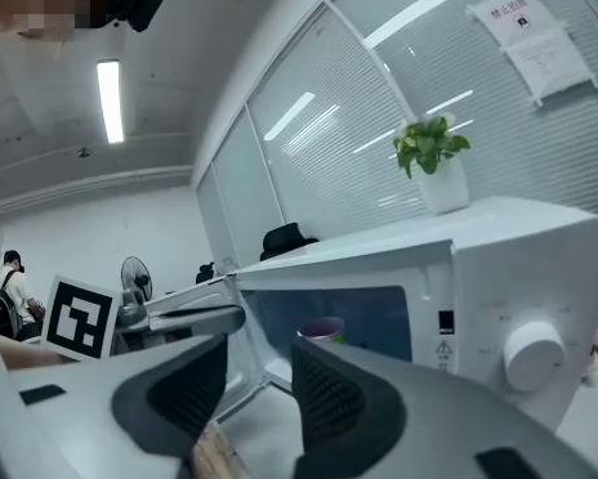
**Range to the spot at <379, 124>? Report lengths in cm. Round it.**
89 centimetres

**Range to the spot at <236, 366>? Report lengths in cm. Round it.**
32 centimetres

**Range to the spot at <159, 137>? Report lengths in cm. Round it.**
239 centimetres

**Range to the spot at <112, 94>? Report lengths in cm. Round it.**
107 centimetres

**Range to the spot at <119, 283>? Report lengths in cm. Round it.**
223 centimetres

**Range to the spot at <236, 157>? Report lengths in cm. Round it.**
190 centimetres

